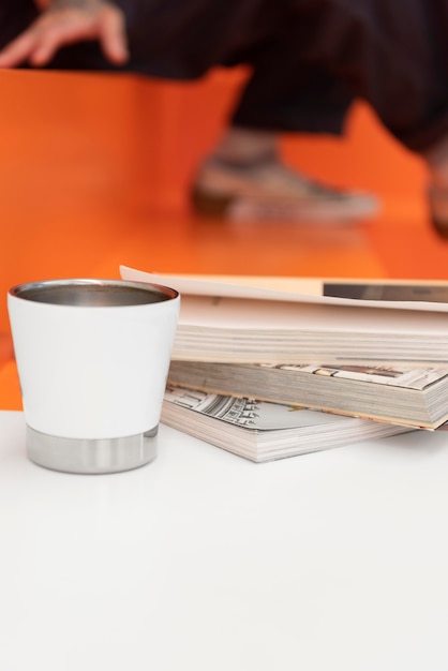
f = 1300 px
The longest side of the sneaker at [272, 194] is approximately one foot.
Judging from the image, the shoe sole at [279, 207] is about one foot long.
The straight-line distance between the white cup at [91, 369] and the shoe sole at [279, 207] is five feet.
